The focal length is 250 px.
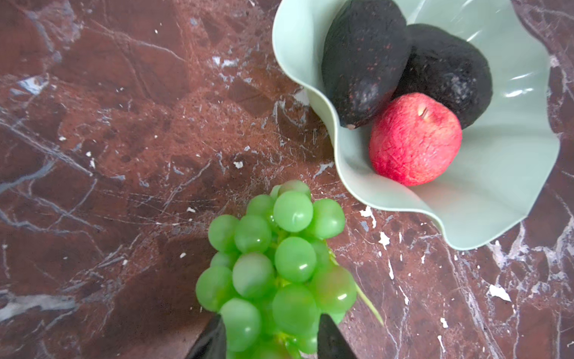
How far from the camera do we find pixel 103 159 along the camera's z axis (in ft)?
0.47

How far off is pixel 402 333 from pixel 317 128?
0.16 metres

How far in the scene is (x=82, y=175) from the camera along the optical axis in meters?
0.14

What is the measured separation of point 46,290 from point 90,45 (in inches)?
5.30

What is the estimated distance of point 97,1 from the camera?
159 mm

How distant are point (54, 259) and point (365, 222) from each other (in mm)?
200

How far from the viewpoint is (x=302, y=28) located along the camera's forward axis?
154 mm

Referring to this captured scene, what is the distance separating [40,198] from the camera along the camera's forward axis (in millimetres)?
128

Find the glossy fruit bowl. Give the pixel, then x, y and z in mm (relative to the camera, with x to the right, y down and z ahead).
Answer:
(474, 2), at (155, -137, 224)

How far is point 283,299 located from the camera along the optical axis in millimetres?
102

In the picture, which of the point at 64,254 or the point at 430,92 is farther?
the point at 430,92

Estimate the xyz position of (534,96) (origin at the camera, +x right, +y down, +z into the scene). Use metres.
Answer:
(0.198, -0.062, 0.219)

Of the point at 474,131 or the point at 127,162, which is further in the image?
the point at 474,131

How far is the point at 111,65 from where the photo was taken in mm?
155

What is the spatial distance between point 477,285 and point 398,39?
0.21 metres

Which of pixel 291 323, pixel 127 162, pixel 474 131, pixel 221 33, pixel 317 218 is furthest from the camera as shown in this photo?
pixel 474 131

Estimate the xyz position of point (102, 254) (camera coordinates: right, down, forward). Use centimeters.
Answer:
(-10.3, 3.9, 13.4)

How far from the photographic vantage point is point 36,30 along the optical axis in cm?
14.2
